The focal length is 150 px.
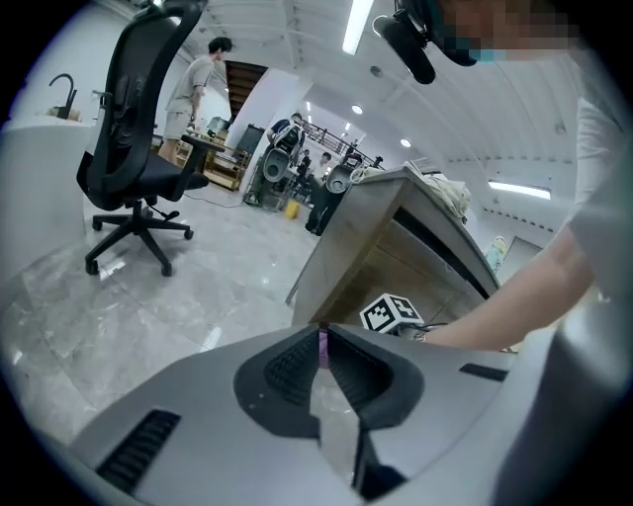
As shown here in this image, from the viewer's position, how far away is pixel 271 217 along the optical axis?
2.091 m

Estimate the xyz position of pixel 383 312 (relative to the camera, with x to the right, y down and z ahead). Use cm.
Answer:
(11.1, 10.6, 23.7)

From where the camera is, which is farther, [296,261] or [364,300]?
[296,261]

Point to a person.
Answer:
(203, 84)

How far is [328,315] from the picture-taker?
358mm

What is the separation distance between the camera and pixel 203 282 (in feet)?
2.123

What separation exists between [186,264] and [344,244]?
0.844 meters

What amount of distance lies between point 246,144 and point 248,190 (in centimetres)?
117.6

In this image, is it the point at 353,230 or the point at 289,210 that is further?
the point at 289,210

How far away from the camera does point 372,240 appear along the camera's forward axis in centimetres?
28.6

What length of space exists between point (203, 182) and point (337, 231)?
75.2 cm

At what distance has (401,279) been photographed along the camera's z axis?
1.076ft

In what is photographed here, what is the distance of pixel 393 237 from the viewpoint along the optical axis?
0.286m

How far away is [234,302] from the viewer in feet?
2.181

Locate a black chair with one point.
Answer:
(138, 147)

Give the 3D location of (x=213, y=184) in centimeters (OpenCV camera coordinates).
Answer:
(-180.4, -115.5, 211.1)

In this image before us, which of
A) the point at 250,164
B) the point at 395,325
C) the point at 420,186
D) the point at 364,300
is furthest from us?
the point at 250,164

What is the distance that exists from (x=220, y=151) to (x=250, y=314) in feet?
2.561

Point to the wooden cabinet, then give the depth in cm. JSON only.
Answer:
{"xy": [376, 257], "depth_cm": 30.1}

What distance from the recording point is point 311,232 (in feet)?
8.000
